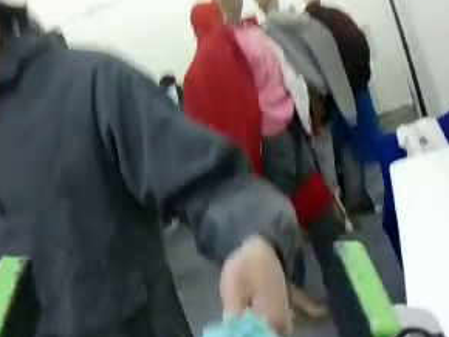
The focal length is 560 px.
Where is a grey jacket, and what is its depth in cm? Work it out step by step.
Position in the image: (305, 40)
Opposite edges: (284, 12), (355, 109)
Span in the image = √((355 - 284)² + (109 - 12)²) = 120 px
Physical span ≈ 73.9 cm
Distance = focal length × physical span / span in the image = 560 × 73.9 / 120 = 344.9 cm
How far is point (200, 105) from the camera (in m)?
2.40
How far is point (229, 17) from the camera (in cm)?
263.1
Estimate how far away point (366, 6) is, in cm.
577.3
